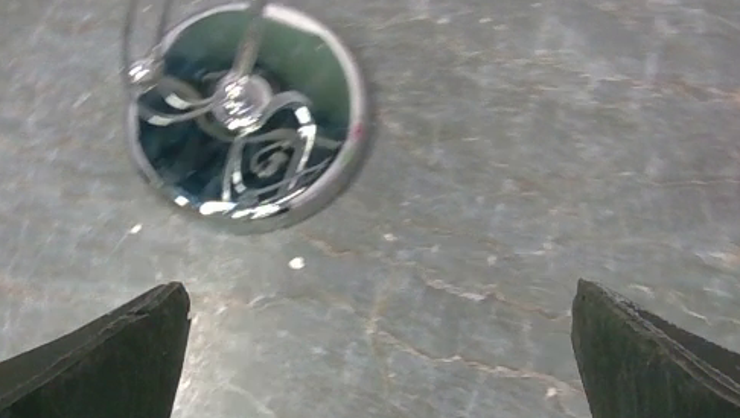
Prompt: distance from camera to the point at [64, 67]? [metres] Roughly is fine.
Response: 0.42

Prompt: Give the depth of the point at [95, 374] relative to the camera. [metres] Roughly is fine.
Response: 0.10

Prompt: The point at [727, 113] or the point at [96, 332], which one's closer?
Response: point at [96, 332]

Prompt: From the viewpoint of this shot, is the point at [375, 198] under 0.2 meters away?
Response: Nope

Prompt: Quick one: depth of the point at [6, 204]? [metres] Roughly is fine.
Response: 0.40

Prompt: Tell me the distance between the camera and the point at [366, 376]. [metres] Roughly is fine.
Response: 0.36

